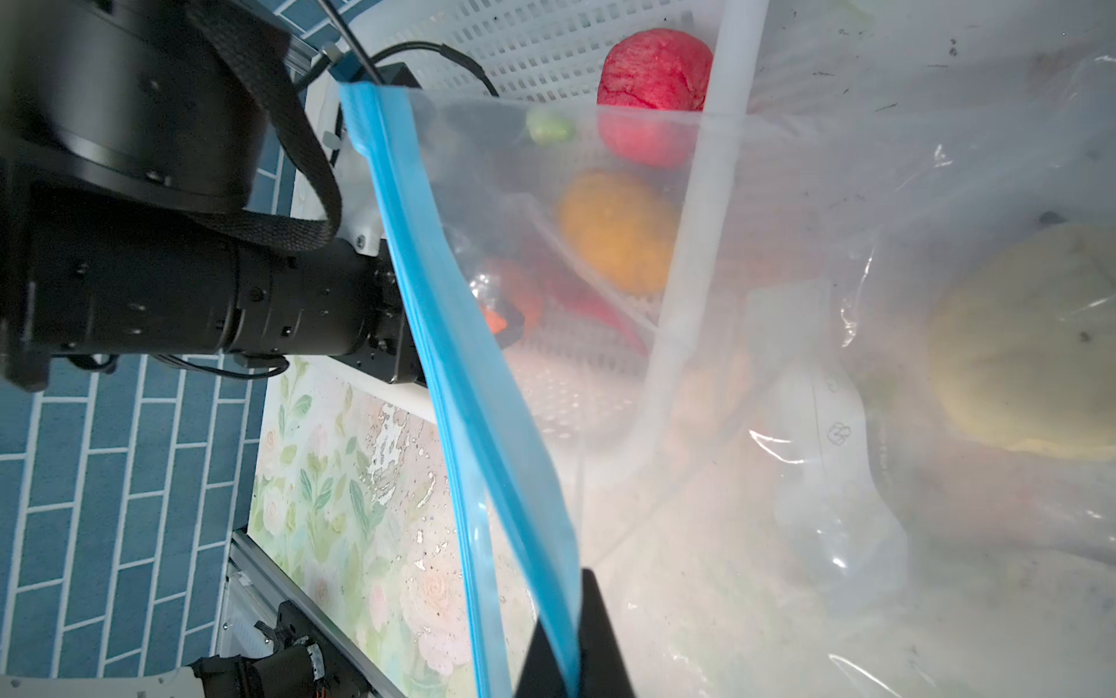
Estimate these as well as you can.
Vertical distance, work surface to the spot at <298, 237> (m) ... 0.196
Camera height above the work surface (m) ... 0.259
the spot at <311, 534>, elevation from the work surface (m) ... 0.000
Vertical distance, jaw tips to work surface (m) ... 0.177
